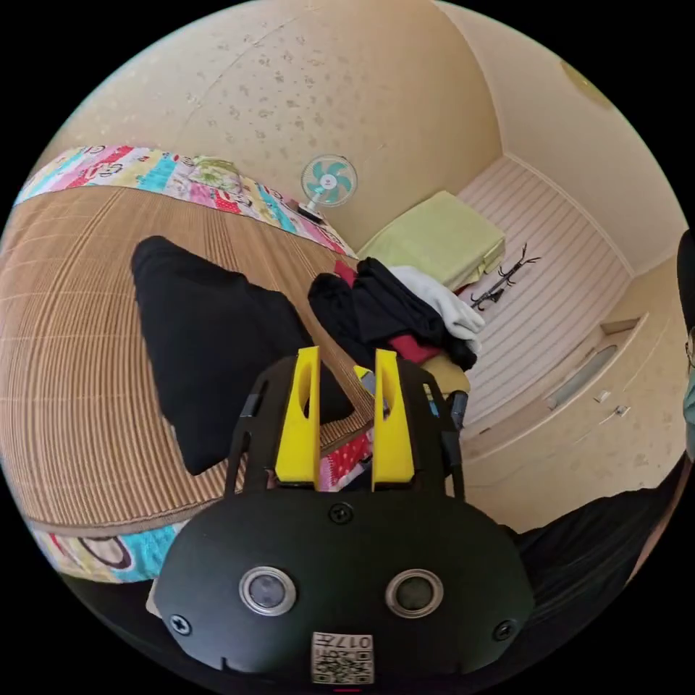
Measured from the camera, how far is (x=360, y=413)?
0.39m

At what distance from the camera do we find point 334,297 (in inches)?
20.31

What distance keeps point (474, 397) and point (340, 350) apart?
7.524 ft

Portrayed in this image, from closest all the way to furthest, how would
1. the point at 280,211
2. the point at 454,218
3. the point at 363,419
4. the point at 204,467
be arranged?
the point at 204,467 → the point at 363,419 → the point at 280,211 → the point at 454,218

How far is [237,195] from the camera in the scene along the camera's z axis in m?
0.73

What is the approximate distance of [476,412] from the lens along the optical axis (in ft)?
7.03

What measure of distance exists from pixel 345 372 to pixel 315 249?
26.91 inches

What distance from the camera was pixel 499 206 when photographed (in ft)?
5.39

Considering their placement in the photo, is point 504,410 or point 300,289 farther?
point 504,410

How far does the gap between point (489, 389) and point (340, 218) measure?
242.6cm

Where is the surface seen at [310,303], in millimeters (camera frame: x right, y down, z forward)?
(-104, -135, 518)

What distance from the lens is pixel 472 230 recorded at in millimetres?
1652

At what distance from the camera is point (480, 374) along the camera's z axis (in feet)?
6.83

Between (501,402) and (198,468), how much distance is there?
2.64 metres

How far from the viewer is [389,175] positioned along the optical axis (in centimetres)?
144.2

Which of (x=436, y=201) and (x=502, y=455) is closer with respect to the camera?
(x=502, y=455)

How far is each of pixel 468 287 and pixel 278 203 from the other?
198.5 cm

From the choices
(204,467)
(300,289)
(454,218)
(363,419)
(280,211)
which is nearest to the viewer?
(204,467)

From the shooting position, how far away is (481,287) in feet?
6.14

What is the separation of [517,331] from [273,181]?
269.6cm

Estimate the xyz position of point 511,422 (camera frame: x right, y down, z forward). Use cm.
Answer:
(164.4, 67.9, 163.1)

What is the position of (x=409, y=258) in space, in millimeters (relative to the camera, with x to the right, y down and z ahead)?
(615, -998, 1927)

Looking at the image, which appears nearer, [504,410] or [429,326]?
[429,326]
